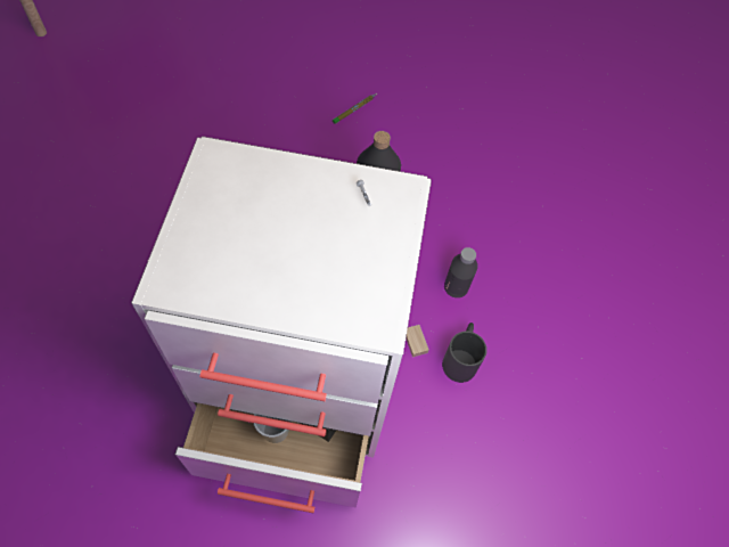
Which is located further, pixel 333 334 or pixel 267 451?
pixel 267 451

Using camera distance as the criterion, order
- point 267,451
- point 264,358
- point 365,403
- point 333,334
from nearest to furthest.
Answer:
point 333,334
point 264,358
point 365,403
point 267,451

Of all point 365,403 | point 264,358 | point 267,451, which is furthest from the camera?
point 267,451

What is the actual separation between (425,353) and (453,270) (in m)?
0.180

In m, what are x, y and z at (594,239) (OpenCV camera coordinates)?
(0.526, -0.077, 1.506)

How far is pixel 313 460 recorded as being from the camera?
1214mm

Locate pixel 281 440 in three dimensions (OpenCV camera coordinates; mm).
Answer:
(-153, 310, 1218)

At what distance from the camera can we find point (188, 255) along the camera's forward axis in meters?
0.839

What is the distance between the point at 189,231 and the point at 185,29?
111.9 cm

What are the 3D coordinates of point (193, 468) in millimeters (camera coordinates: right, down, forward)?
(-297, 338, 1137)

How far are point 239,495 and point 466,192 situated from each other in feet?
2.793

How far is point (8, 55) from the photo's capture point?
66.28 inches

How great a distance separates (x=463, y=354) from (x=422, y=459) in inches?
9.13

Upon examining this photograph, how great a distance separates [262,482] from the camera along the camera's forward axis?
113.2cm

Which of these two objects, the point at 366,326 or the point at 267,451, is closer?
the point at 366,326

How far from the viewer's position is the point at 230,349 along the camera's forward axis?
846 millimetres

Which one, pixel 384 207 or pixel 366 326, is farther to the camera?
pixel 384 207

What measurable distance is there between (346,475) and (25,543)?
0.565 meters

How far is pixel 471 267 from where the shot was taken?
1.318 metres

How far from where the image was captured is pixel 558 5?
74.72 inches

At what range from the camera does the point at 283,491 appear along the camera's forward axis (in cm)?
117.1

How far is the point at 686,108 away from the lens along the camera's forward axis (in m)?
1.725

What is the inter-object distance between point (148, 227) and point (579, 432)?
100.4 centimetres
